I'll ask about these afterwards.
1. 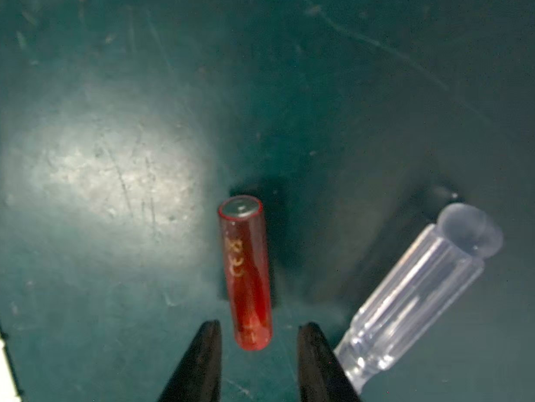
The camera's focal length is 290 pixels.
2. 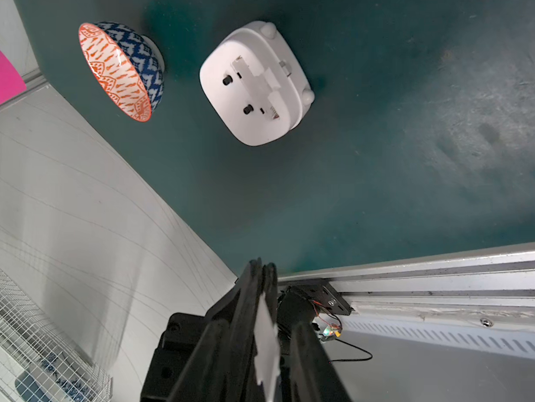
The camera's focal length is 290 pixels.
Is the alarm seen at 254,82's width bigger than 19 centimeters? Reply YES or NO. NO
